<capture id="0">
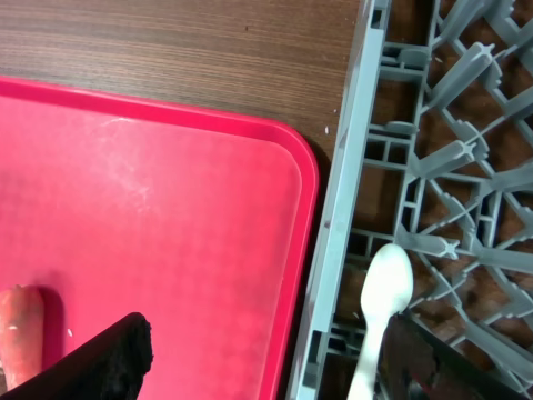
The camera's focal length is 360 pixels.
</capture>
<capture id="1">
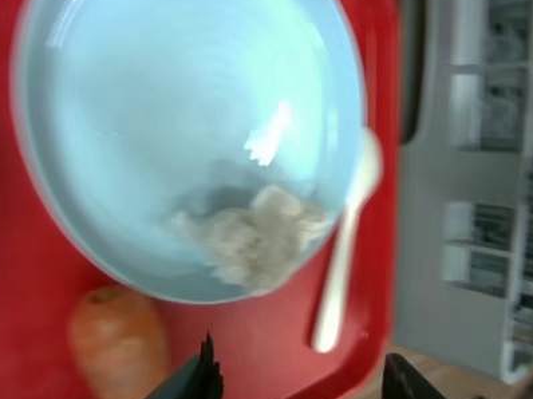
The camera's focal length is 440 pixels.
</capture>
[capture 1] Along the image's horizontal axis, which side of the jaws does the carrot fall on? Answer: Left
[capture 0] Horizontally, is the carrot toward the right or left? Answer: Left
